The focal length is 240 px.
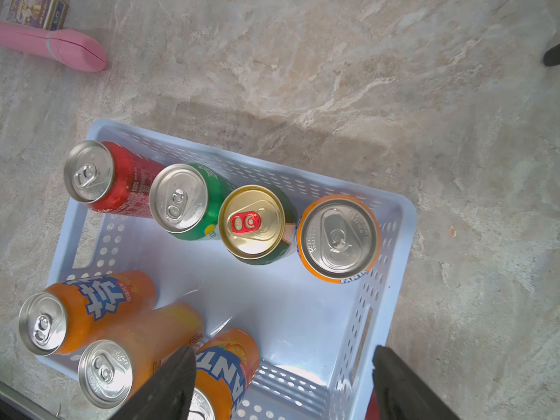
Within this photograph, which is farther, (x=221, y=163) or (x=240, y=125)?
(x=240, y=125)

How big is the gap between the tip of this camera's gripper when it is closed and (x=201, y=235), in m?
0.139

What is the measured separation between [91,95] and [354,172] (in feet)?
1.373

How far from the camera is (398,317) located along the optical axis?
258mm

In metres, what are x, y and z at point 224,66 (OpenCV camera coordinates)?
(-0.077, -0.185, 0.339)

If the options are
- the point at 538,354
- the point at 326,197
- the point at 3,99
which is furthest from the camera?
the point at 3,99

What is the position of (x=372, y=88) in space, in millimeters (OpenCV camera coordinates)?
(112, -136, 292)

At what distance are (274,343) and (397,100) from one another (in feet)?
1.015

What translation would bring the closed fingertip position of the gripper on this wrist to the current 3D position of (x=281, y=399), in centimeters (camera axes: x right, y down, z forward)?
(0.0, 15.7, 18.1)

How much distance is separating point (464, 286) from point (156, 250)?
0.380 m

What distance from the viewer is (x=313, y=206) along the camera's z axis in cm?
17.6

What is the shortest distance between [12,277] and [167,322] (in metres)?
0.339

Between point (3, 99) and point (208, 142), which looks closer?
point (208, 142)

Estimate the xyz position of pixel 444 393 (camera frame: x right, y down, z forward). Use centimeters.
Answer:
(17.7, 18.5, 24.2)

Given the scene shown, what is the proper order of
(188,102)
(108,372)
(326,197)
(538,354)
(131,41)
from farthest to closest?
(131,41) → (188,102) → (538,354) → (108,372) → (326,197)

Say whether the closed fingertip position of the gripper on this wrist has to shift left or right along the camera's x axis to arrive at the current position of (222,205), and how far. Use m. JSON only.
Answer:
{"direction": "left", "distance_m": 0.048}

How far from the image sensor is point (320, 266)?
0.562ft

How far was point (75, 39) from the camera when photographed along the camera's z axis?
0.345 meters

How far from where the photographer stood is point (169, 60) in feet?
1.180

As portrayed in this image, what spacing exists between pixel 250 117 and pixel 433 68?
0.225 m

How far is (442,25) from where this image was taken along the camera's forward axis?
28.2 cm

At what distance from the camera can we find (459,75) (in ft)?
0.893

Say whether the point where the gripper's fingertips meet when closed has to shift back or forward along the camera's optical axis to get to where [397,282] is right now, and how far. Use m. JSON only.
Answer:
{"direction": "forward", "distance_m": 0.095}

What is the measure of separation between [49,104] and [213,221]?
41.6 centimetres

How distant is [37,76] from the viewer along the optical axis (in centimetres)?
41.3

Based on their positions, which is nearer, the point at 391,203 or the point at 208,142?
the point at 391,203

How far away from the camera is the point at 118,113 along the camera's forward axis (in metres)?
0.371
